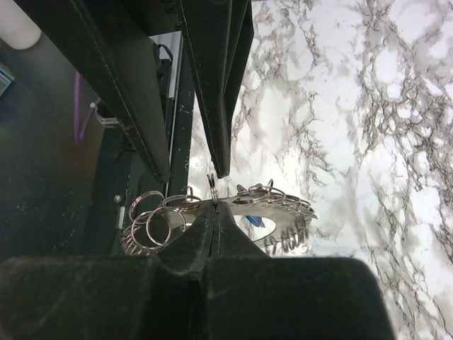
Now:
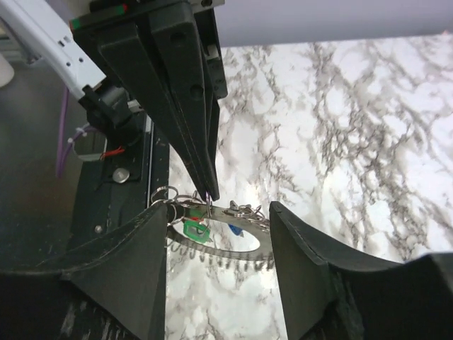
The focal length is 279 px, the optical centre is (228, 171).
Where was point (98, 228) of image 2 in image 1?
[117, 197]
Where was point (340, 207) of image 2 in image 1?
[379, 192]
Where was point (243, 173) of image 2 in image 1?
[270, 147]
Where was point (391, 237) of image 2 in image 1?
[437, 231]
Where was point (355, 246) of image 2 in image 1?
[392, 238]
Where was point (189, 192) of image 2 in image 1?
[210, 167]
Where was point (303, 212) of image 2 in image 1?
[334, 194]
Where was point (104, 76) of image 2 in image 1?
hidden
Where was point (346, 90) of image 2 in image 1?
[402, 52]
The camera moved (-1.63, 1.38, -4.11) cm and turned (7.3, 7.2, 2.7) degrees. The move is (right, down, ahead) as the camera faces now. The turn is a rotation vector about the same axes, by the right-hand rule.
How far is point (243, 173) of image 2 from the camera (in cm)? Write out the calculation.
Match in image 1: (270, 147)
Lens distortion: small
Without the rotation = (270, 147) rotated by (-7.3, -7.2, -2.7) degrees = (234, 182)
Shift in x = 234 - 243 = -9 px, too small to triangulate
Depth ≈ 50.8 cm
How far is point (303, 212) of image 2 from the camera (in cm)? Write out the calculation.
Match in image 1: (334, 194)
Lens distortion: small
Without the rotation = (334, 194) rotated by (-7.3, -7.2, -2.7) degrees = (299, 225)
Shift in y = 225 - 212 = 13 px
Pixels from centre = 225 - 171 = 54 px
Depth = (focal length × move down - pixels from centre × move ahead) / shift = (279 × 1.38 - 54 × (-4.11)) / 13 = (385.02 - (-221.94)) / 13 = 606.96 / 13 = 46.7 cm
